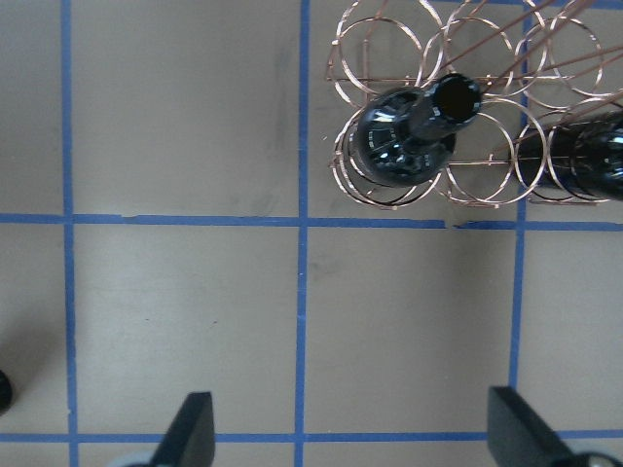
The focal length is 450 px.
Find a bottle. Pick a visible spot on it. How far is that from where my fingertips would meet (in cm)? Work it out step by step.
Where the fingertips would meet: at (347, 399), depth ≈ 16.0 cm
Bottle: at (403, 140), depth ≈ 29.1 cm
Forward = object depth − fingertip depth = 29.1 − 16.0 = 13.1 cm
Right of the fingertips ≈ 4.5 cm
Down from the fingertips ≈ -11.8 cm
Total distance = √(forward² + right² + down²) = √(13.1² + 4.5² + (-11.8)²) = 18.2 cm
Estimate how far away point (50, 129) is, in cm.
45.9
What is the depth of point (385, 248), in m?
0.483
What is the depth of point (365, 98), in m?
0.469
